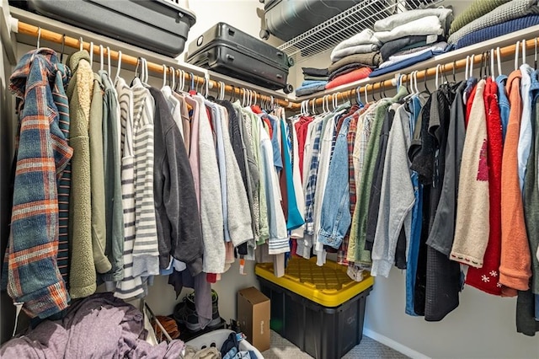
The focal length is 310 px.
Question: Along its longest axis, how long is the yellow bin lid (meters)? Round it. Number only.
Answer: 0.7

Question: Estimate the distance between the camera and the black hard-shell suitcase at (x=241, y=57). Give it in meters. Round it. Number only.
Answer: 1.5

